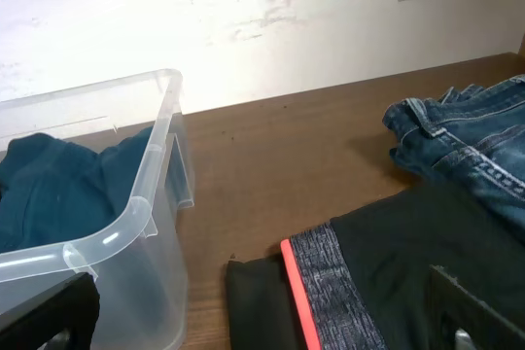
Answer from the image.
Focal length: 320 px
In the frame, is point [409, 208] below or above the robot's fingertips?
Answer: Above
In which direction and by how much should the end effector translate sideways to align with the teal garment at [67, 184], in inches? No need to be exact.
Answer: 7 left
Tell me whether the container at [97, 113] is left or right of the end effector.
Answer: left
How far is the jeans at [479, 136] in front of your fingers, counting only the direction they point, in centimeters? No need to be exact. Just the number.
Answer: 21
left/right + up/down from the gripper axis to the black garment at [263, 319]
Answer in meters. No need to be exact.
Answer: 0.01 right and 0.11 down
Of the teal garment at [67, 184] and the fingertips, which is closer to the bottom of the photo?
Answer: The fingertips
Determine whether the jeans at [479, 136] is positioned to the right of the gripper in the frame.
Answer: Yes
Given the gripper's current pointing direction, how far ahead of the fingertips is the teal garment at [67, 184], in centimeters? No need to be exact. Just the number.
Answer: 19
